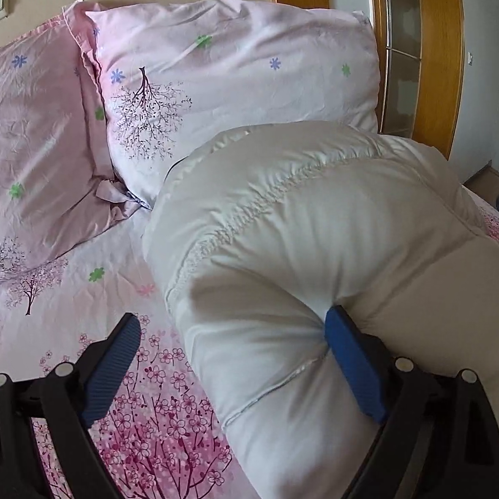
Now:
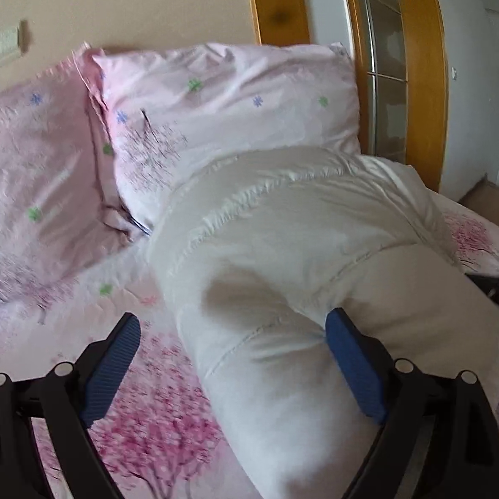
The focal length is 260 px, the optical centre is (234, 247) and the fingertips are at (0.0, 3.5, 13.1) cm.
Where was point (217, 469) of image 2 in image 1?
[230, 491]
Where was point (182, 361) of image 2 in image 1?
[185, 367]
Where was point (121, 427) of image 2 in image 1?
[120, 444]
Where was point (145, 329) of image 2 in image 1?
[144, 326]
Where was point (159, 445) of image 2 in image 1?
[165, 465]
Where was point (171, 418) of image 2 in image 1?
[177, 435]
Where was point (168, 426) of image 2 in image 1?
[173, 444]
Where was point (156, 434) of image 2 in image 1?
[161, 453]
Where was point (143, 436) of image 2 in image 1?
[146, 454]
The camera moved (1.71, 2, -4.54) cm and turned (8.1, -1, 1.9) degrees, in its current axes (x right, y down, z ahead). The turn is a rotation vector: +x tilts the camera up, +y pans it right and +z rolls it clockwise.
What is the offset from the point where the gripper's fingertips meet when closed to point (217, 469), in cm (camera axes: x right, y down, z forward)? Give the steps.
Same point in image 1: (230, 491)
Lens distortion: too large to triangulate
Estimated depth ~ 13.6 cm
Right of the camera ~ -1.2 cm
Down from the camera ~ 16.1 cm
Offset = (right, down, depth) - fingertips = (-1.2, 16.1, 13.6) - (0.0, 3.5, 13.1) = (-1.2, 12.6, 0.5) cm
Would the fingertips close on that exact spot? no
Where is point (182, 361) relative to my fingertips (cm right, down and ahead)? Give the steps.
Same point in image 1: (185, 367)
Lens distortion: significant, but it mostly cancels in the depth
Corrected for the turn = (185, 367) rotated by (-8.1, 1, -1.9) degrees = (191, 416)
Shift in y = 416 - 361 = 55 px
Pixels from centre = 416 - 247 = 169 px
Depth = (focal length * move down - pixels from centre * move ahead) / shift = (260 * 2 - 169 * (-4.54)) / 55 = (520 - (-767.26)) / 55 = 1287.26 / 55 = 23.4 cm
Right of the camera ~ -5.1 cm
Down from the camera ~ 11.3 cm
Offset = (right, down, depth) - fingertips = (-5.1, 11.3, 23.4) - (0.0, 3.5, 13.1) = (-5.1, 7.8, 10.3) cm
Would the fingertips close on that exact spot? no
